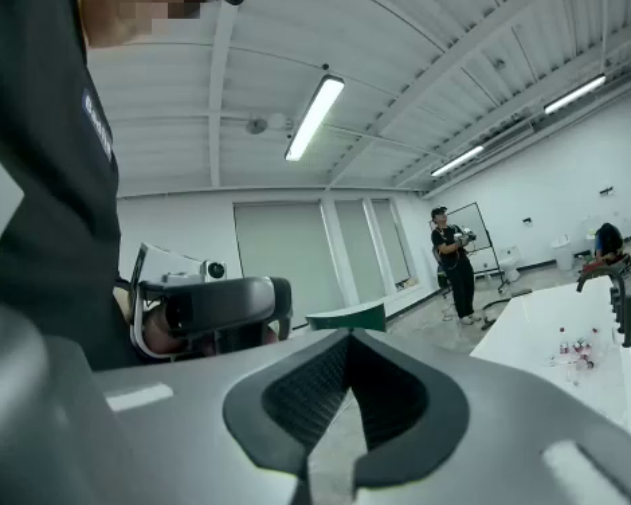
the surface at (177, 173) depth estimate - 272.0 centimetres.
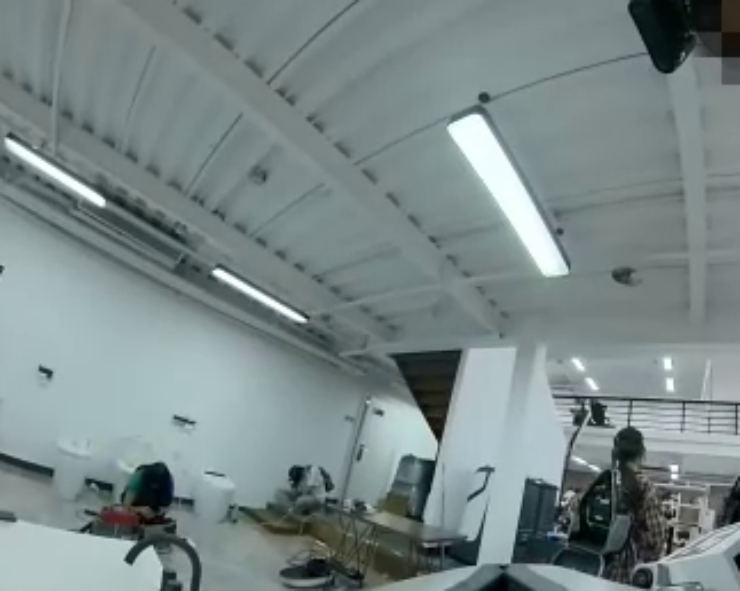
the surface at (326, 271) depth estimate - 413.1 centimetres.
